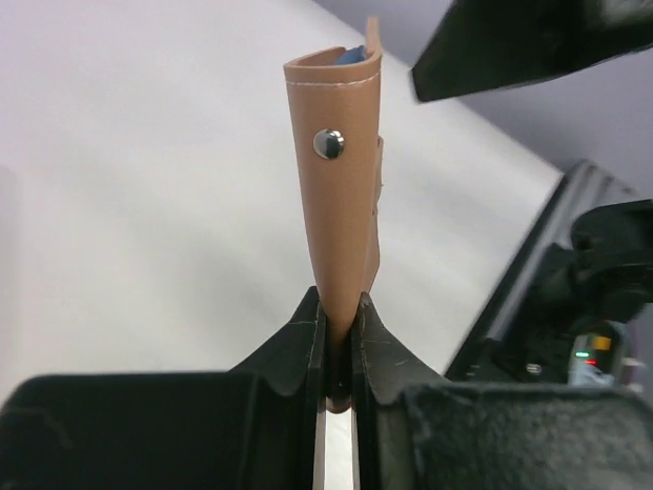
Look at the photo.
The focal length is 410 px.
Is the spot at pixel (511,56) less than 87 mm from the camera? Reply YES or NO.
NO
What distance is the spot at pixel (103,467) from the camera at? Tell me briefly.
Estimated at 30 mm.
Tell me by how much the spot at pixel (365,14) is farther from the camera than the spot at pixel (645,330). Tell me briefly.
My estimate is 235 mm.
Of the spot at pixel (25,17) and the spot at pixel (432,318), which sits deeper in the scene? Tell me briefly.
Farther: the spot at pixel (25,17)
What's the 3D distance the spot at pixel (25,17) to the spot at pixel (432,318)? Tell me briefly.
My estimate is 592 mm.
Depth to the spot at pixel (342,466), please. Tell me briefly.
Maybe 318 mm.
